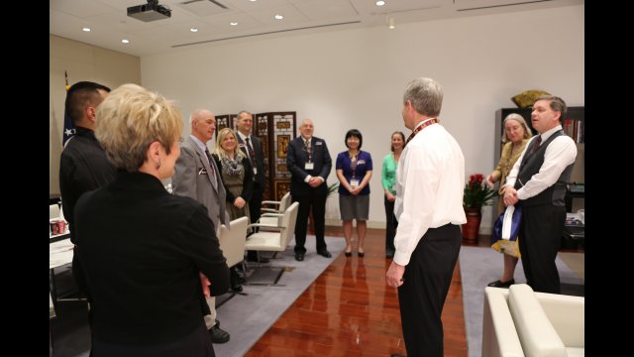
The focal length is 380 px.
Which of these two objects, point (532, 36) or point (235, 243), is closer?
point (235, 243)

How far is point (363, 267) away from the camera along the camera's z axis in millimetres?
4480

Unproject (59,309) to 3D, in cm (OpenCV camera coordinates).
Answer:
(-227, 116, 332)

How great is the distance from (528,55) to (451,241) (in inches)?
196

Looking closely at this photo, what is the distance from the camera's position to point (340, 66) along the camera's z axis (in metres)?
6.59

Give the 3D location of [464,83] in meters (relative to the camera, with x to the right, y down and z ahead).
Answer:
(2.33, -1.50, 5.96)

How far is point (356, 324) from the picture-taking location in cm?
309

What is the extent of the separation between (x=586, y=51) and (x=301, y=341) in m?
2.67

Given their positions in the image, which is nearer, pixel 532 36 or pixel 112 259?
pixel 112 259

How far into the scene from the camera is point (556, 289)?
9.27 feet

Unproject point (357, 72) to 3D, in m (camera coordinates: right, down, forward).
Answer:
(0.69, -1.83, 6.51)

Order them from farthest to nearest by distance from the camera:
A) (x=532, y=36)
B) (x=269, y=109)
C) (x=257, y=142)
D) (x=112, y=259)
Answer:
(x=269, y=109), (x=532, y=36), (x=257, y=142), (x=112, y=259)

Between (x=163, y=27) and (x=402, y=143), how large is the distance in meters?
4.45

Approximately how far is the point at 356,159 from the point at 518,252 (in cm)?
220

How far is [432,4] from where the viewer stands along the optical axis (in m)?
5.20

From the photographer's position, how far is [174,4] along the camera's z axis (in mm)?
5109

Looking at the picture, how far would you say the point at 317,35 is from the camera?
6668 millimetres

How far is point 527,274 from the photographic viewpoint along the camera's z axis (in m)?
2.92

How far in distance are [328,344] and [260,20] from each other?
493 centimetres

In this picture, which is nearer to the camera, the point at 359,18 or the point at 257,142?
the point at 257,142

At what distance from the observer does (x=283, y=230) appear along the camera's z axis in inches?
149

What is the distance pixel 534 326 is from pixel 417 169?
2.59 ft

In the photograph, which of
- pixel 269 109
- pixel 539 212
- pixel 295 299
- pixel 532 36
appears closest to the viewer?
pixel 539 212
